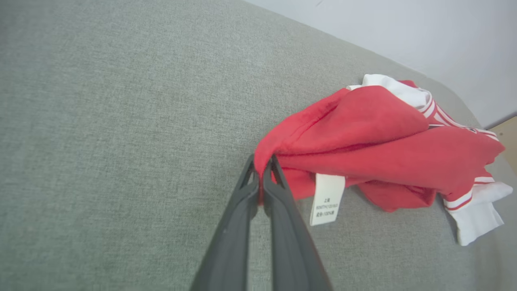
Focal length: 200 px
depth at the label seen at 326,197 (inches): 5.2
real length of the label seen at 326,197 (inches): 1.3
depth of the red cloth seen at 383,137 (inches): 6.2
